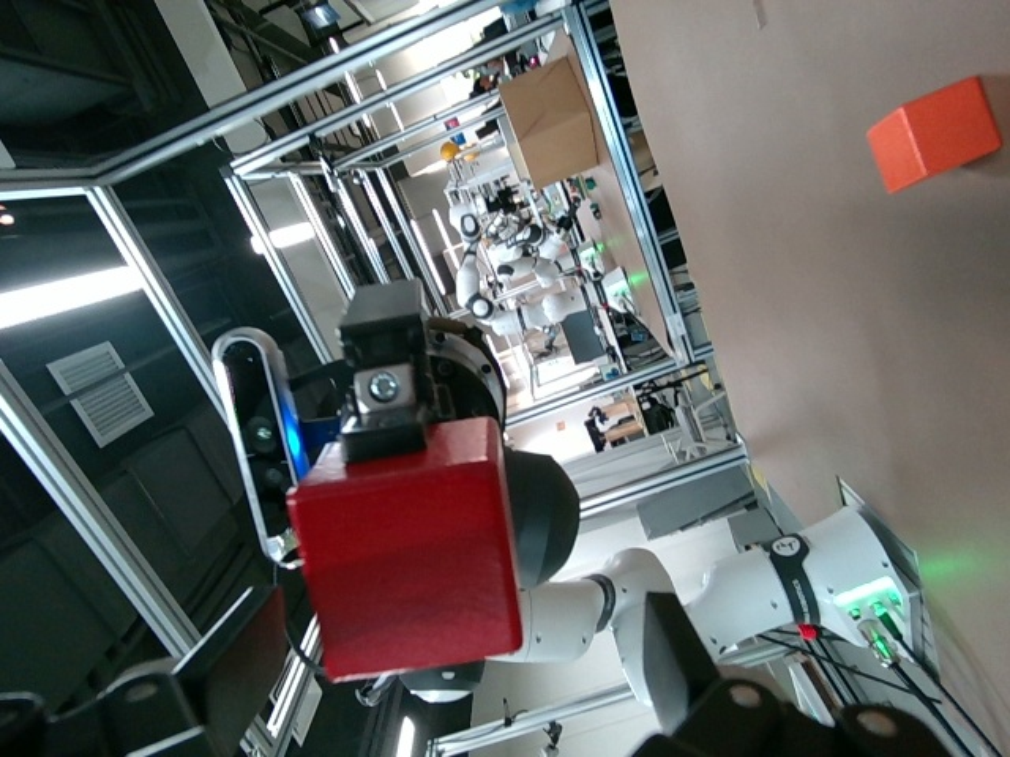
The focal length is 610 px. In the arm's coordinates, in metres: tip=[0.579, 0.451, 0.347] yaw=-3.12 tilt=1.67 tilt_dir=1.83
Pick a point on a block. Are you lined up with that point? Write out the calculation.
Block: at (403, 546)
Going straight down, the gripper lands at: (468, 603)
Gap right in the picture ≈ -0.023 m
Gap up in the picture ≈ -0.003 m
Picture right, in the arm's axes = (cos(yaw), sin(yaw)) = (cos(-3.12), sin(-3.12)) = (-1.000, -0.022)
Picture up, in the arm's axes = (-sin(yaw), cos(yaw)) = (0.022, -1.000)
Move = gap right · picture right + gap up · picture up = -0.023 · (-1.000, -0.022) + (-0.003) · (0.022, -1.000) = (0.023, 0.004) m
Target = tip + move = (0.579, 0.451) + (0.023, 0.004) = (0.602, 0.455) m
Distance to move = √(0.023² + 0.004²) = 0.023 m
Lined up (within 0.02 m)? 0.023 ≥ 0.02, so no
